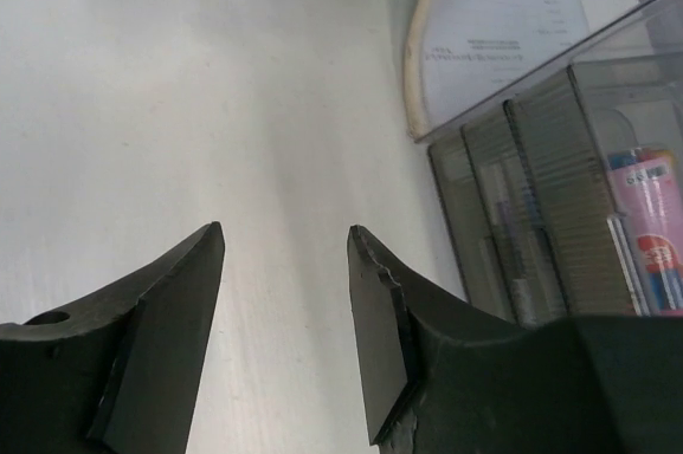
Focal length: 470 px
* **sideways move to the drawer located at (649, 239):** 19 centimeters right
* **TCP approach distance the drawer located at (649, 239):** 5 centimeters
